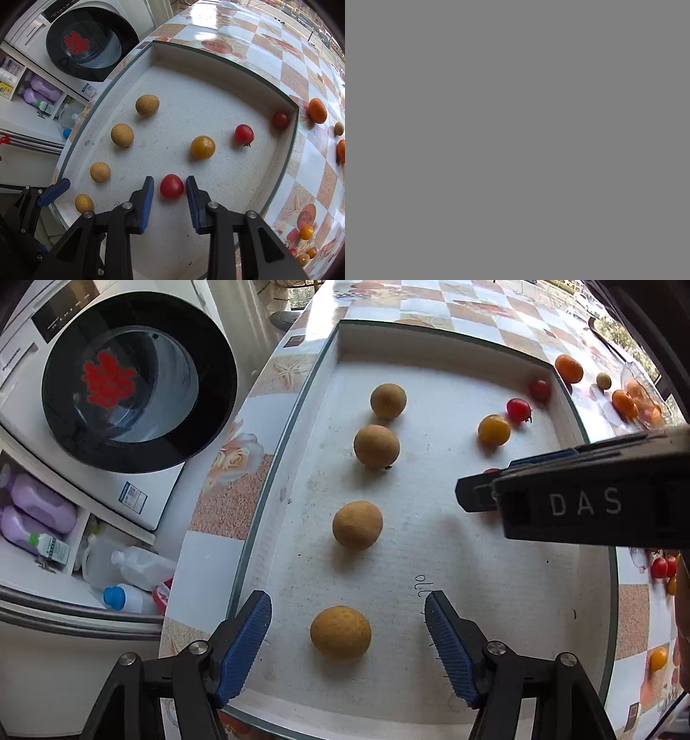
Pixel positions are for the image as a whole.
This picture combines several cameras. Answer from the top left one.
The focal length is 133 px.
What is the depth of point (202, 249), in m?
0.11
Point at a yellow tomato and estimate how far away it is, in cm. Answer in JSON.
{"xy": [202, 147], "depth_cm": 11.4}
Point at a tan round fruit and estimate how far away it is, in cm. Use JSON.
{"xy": [83, 203], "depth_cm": 12.8}
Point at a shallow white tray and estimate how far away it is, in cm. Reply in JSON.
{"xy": [224, 58], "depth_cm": 11.5}
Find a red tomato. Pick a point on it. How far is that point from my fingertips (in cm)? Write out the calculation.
Where the fingertips would meet: at (170, 183), depth ~ 12.9 cm
Red tomato: at (172, 186), depth ~ 11.2 cm
Ahead = object depth - fingertip depth = 11.2 - 12.9 = -1.7 cm
Right of the fingertips ~ 0.1 cm
Down from the fingertips ~ -0.2 cm
Distance = sqrt(ahead**2 + right**2 + down**2) = sqrt((-1.7)**2 + 0.1**2 + (-0.2)**2) = 1.7 cm
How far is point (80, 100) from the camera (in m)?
0.71
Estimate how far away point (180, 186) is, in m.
0.11
